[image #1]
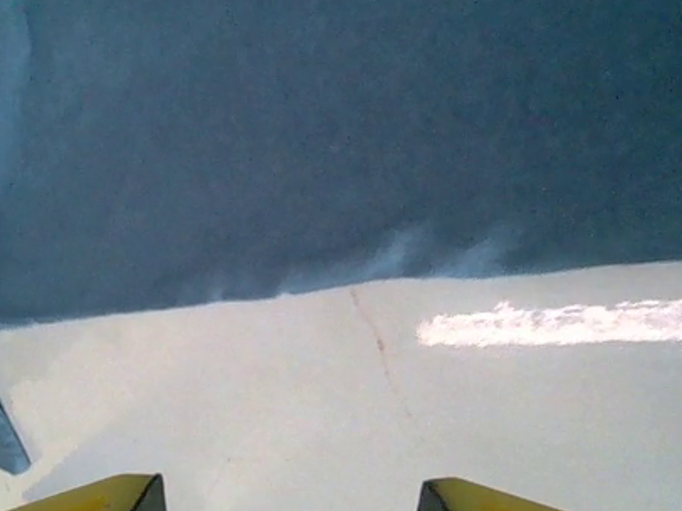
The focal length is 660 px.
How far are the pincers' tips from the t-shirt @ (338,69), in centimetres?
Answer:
9.6 centimetres away.
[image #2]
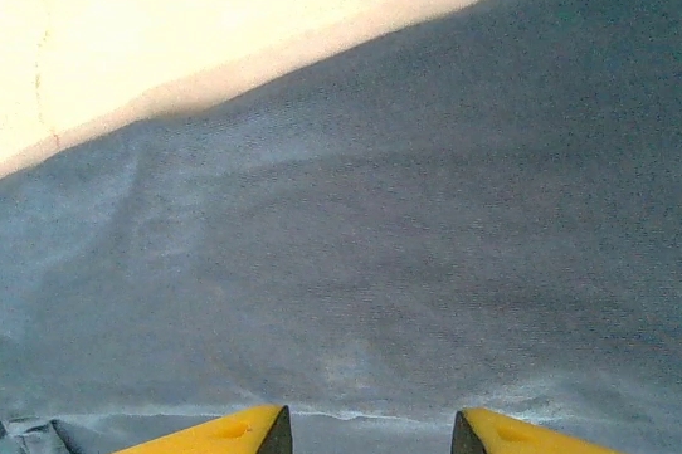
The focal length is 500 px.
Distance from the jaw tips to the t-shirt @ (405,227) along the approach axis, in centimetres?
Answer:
It's 6.1 centimetres.
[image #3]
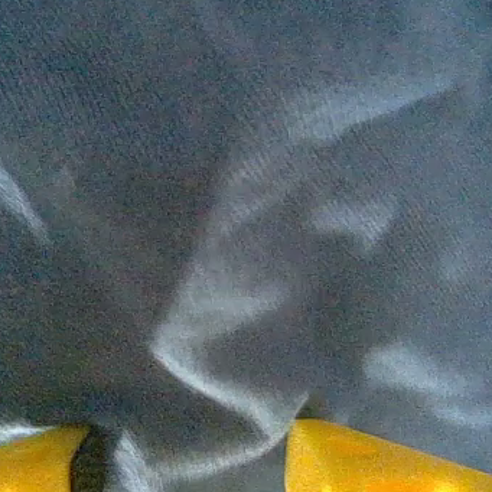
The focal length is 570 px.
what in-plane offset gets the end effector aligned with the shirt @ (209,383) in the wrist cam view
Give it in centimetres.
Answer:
Shift 0.3 centimetres right and 1.2 centimetres up.
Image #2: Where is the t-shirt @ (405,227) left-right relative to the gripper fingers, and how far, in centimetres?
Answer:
About 1.0 centimetres right.
